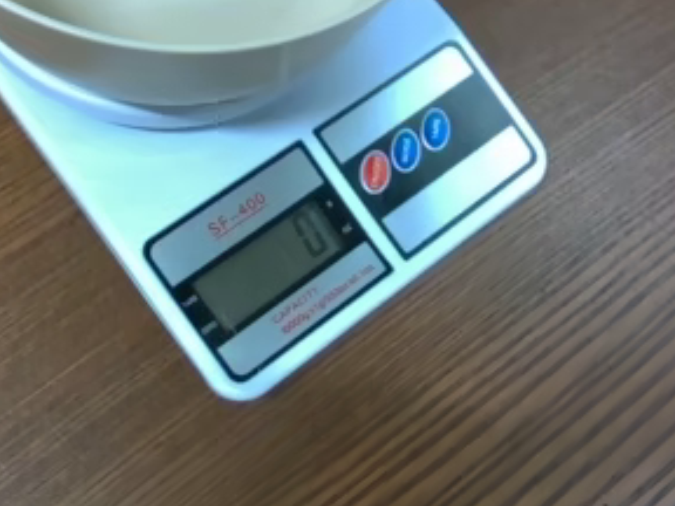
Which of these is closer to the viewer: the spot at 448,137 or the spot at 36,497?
The spot at 36,497
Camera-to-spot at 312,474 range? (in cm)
About 25.7 cm
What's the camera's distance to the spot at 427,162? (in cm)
About 27.8 cm
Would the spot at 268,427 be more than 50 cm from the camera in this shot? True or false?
False
